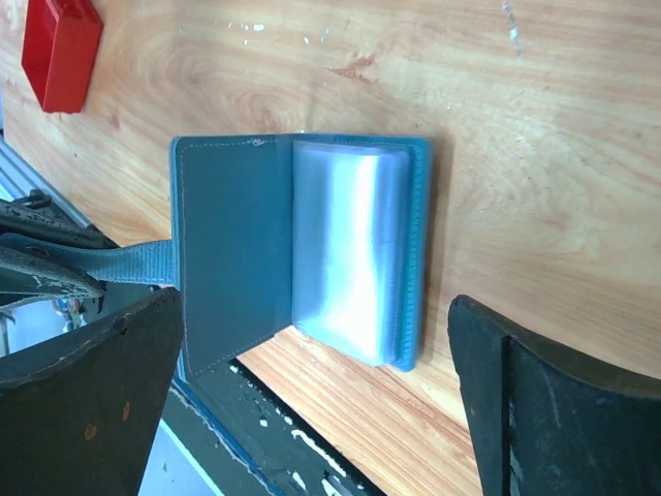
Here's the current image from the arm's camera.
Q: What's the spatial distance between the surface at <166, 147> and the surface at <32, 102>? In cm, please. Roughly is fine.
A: 31 cm
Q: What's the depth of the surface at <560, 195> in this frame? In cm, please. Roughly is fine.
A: 16 cm
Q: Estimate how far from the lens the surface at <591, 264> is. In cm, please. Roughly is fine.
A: 15 cm
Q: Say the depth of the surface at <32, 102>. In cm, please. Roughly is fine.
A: 51 cm
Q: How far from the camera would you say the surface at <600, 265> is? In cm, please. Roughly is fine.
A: 15 cm
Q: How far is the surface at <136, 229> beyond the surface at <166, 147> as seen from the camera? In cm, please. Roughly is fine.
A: 6 cm
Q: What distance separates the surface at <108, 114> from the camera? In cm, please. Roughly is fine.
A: 38 cm
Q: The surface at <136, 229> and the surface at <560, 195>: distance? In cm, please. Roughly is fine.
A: 34 cm
